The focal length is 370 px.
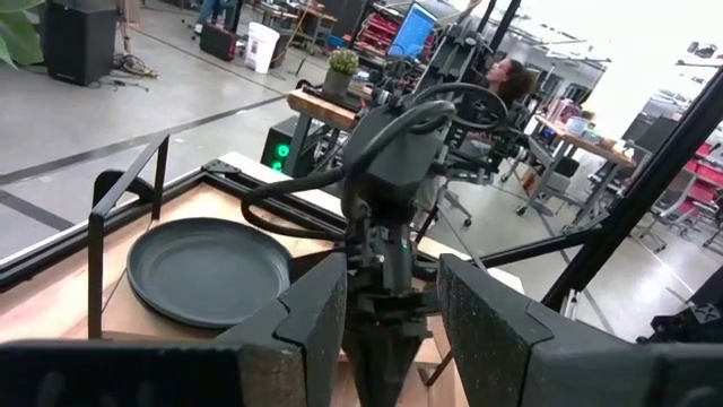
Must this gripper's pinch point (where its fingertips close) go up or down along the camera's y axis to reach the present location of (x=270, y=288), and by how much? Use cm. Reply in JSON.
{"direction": "down", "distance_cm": 8.3}

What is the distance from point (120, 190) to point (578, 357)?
0.375 m

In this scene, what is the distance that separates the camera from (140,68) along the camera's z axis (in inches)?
141.70

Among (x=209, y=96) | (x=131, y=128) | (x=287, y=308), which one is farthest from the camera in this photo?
(x=209, y=96)

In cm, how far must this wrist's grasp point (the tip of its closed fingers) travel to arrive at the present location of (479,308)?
3.6

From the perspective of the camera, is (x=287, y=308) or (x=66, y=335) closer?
(x=287, y=308)

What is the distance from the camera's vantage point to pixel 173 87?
12.028 ft

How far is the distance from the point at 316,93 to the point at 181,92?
248.1 centimetres

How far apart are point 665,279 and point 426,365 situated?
4625 mm

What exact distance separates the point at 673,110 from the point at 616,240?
4.758 metres

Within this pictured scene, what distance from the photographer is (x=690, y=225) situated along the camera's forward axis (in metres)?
4.864

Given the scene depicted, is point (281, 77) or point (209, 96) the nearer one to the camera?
point (209, 96)

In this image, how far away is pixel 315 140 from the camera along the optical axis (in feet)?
7.498

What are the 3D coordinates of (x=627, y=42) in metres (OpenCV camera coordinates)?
(2.926, -1.819, 4.011)

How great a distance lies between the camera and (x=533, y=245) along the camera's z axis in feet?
2.154

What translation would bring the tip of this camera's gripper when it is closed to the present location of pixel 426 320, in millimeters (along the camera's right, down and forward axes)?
(40, 72, 181)

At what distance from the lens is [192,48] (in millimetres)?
5131

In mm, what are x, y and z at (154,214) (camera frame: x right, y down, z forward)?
(-322, 12, 559)

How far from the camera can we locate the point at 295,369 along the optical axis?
0.168 ft

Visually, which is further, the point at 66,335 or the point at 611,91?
the point at 611,91

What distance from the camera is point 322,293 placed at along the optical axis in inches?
3.01

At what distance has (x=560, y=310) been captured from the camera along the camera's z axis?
0.674 m

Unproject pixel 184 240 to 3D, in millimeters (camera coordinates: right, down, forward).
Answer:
(-228, 43, 463)

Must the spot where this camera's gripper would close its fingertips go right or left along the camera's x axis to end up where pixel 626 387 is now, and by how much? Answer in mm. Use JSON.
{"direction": "right", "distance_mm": 20}

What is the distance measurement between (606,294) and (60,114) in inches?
173.34

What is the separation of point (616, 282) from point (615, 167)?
3.469 ft

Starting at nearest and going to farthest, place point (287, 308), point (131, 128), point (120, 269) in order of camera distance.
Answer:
point (287, 308) < point (120, 269) < point (131, 128)
